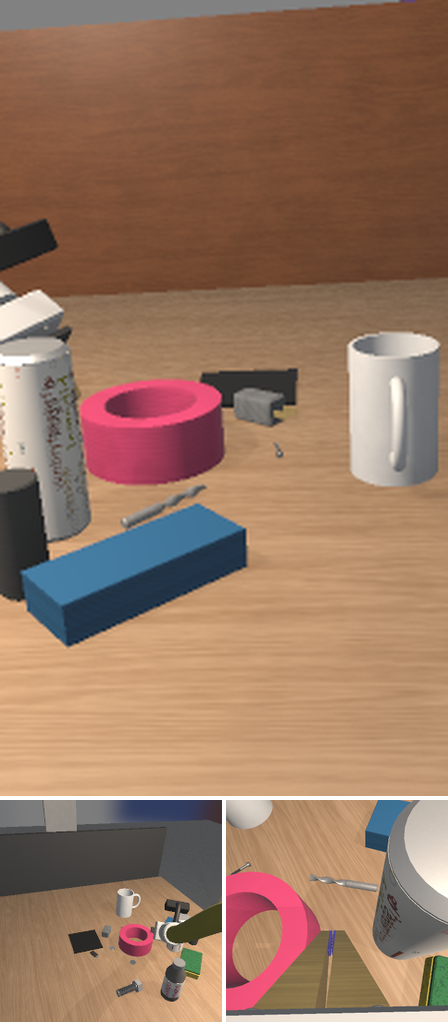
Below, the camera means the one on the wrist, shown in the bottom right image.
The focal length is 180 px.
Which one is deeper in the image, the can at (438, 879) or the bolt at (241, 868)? The bolt
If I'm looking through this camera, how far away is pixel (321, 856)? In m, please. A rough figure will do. Approximately 0.21 m
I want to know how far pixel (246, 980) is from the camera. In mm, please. Approximately 178 mm
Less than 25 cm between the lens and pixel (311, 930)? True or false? True
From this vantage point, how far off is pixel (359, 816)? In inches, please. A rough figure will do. Approximately 9 in
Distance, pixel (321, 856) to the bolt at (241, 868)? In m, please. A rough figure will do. Approximately 0.10 m
